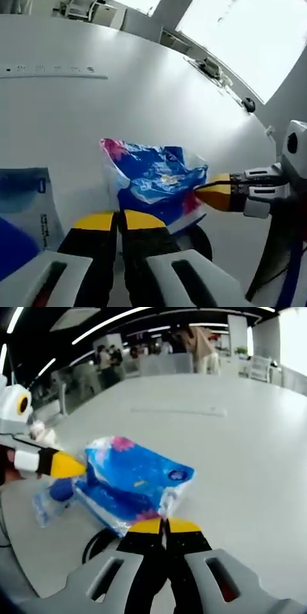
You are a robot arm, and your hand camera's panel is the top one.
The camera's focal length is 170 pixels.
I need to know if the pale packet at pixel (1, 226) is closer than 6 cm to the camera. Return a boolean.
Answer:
False
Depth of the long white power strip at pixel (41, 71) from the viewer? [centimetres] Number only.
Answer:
25
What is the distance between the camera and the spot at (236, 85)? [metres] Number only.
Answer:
2.00
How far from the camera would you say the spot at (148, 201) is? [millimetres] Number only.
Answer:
135
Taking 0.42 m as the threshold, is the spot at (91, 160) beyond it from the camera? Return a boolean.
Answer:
False
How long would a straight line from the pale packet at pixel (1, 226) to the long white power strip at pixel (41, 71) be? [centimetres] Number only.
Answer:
29
